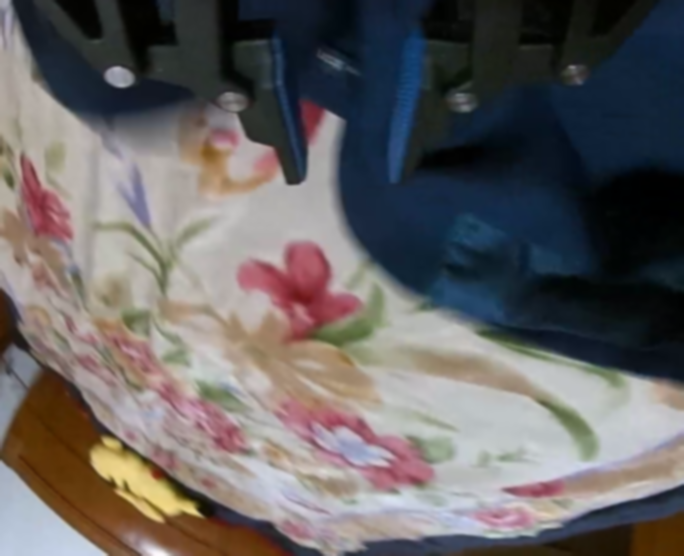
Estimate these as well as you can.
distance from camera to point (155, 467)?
110.9cm.

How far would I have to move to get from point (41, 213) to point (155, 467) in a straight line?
107.7cm.

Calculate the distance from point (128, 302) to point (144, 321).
3.1cm.

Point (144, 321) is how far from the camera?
42.9cm.

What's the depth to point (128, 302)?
41.7cm.

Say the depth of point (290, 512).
98.8cm.

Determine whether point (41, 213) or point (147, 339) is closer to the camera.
Point (41, 213).

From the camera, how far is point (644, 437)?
23.5cm.

